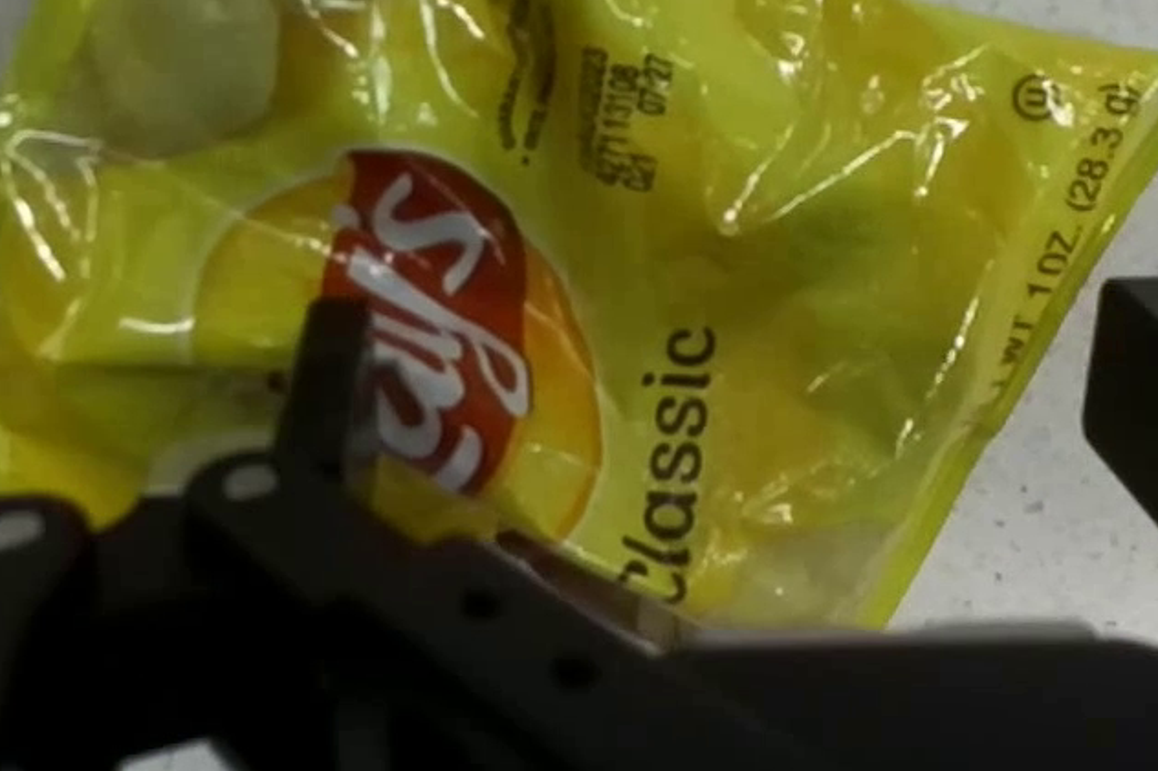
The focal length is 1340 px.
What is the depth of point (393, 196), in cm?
17.7
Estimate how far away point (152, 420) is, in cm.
16.4
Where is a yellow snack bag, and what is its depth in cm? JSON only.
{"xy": [711, 193], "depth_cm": 18.1}
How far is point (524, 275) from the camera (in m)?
0.19
